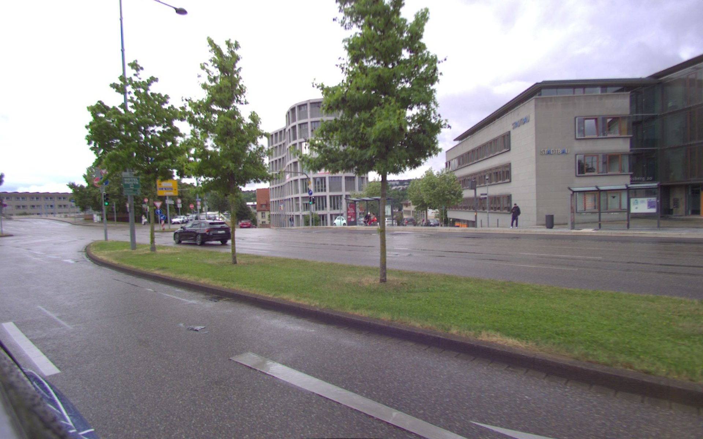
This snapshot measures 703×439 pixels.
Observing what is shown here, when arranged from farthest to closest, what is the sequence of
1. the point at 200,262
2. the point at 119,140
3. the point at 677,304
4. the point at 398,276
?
the point at 119,140, the point at 200,262, the point at 398,276, the point at 677,304

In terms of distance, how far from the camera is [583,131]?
32252 mm

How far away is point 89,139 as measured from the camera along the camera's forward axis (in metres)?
14.2

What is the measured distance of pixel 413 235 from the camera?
29274mm

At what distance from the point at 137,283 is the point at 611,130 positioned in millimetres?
39675

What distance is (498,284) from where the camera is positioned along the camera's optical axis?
767cm

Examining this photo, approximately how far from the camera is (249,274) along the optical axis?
30.6 ft

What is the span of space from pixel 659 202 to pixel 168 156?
27.3 meters

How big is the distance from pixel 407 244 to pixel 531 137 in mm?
19957

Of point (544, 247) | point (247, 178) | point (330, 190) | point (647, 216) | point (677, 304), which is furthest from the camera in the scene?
point (330, 190)

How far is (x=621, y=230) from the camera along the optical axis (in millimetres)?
22571

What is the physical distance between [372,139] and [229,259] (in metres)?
8.18

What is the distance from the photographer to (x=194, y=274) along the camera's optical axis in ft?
30.7

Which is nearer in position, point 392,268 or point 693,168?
point 392,268

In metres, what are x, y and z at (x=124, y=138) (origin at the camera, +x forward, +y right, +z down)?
(14.83, -8.98, -3.13)

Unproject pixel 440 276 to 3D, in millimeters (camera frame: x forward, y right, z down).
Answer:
(9084, 2342, 1399)

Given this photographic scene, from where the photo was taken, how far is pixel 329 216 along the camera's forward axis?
237ft

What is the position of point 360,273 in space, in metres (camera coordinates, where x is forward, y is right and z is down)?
(9.56, 0.38, 1.42)

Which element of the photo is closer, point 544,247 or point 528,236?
point 544,247

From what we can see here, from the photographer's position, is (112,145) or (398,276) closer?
(398,276)

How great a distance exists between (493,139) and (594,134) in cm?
984

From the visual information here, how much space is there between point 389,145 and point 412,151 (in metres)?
1.00

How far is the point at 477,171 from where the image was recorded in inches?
1909
